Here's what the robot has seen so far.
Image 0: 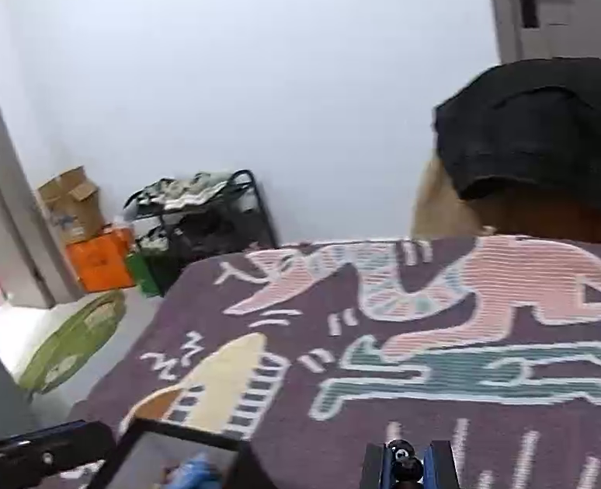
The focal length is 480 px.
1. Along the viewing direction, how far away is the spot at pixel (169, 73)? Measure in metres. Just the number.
1.95
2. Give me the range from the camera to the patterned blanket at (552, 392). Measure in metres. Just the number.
0.29
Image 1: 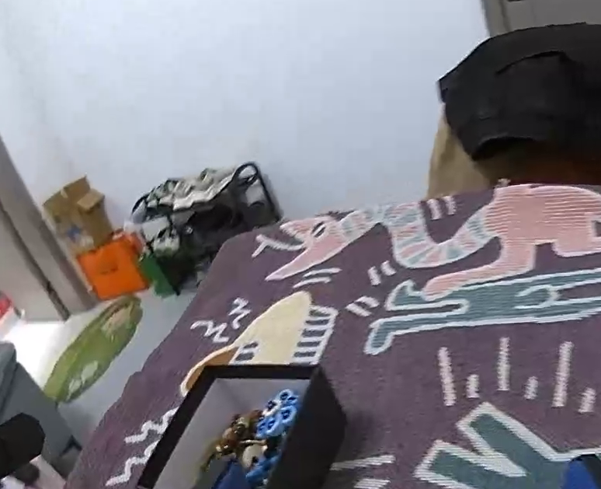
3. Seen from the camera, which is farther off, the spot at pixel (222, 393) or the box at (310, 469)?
spot at pixel (222, 393)
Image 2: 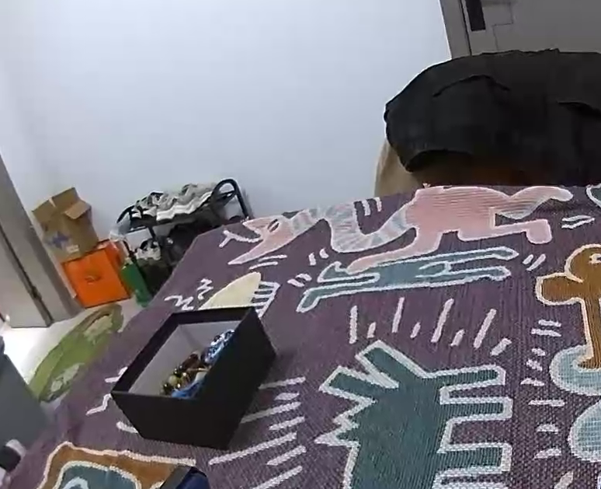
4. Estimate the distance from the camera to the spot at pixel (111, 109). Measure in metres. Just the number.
2.23
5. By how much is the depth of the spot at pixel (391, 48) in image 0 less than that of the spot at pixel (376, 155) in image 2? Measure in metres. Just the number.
0.36
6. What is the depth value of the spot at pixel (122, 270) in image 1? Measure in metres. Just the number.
2.56
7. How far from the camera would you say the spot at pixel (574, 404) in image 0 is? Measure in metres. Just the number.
0.27
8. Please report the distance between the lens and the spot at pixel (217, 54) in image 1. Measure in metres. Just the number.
1.85
